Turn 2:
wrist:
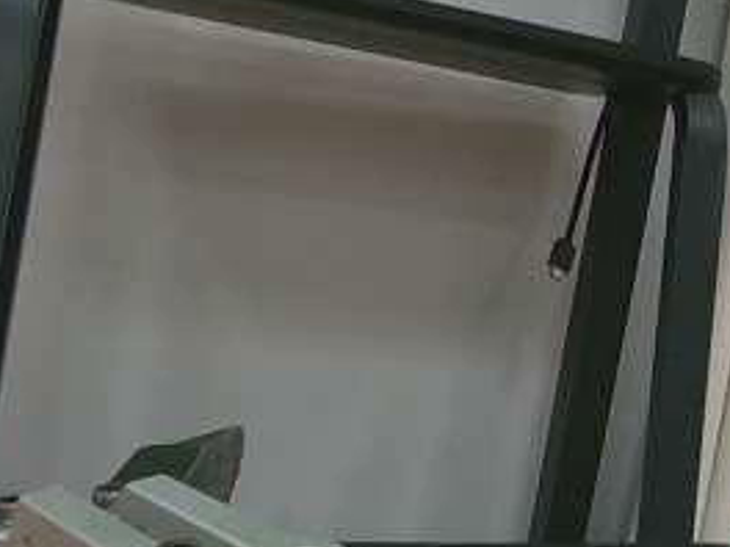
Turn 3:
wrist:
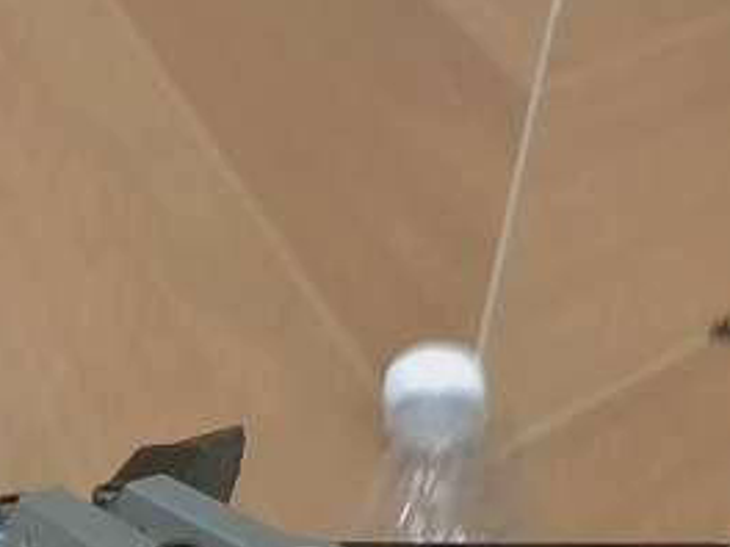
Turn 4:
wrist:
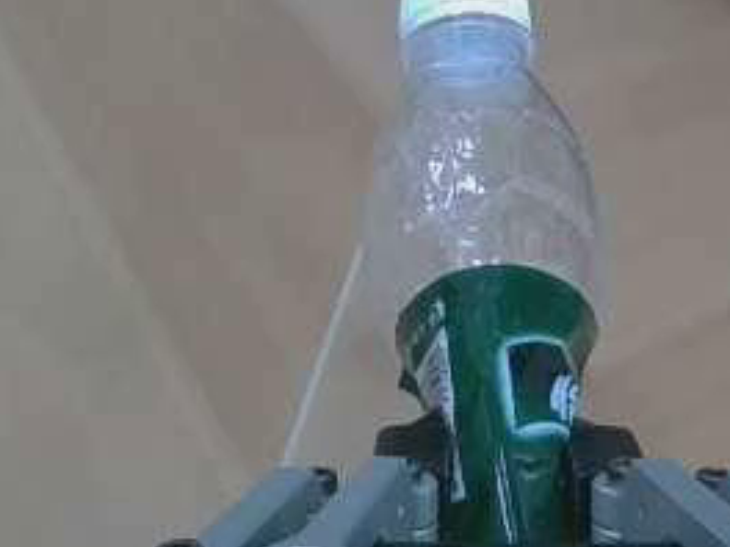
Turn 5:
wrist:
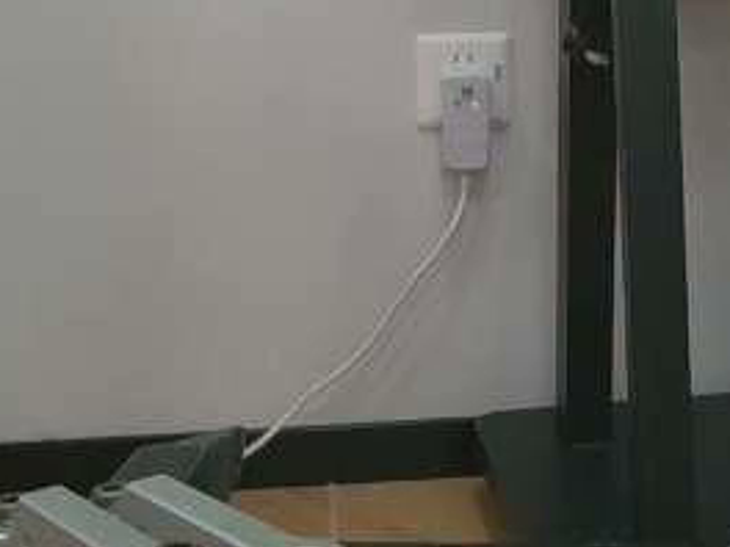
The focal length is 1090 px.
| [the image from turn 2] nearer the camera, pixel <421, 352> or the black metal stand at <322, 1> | the black metal stand at <322, 1> |
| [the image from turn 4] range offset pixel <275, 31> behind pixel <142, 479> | 15.1 cm |
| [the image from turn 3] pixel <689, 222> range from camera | 42.9 cm |
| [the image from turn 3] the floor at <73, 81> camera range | 45.6 cm |
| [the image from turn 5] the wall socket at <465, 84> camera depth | 93.8 cm |
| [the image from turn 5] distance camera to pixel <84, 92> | 96.7 cm |
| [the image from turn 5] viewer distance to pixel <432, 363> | 104.8 cm |
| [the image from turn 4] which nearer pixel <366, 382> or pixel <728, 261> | pixel <366, 382> |
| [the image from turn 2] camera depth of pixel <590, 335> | 96.4 cm |
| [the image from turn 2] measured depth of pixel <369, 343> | 105.3 cm |
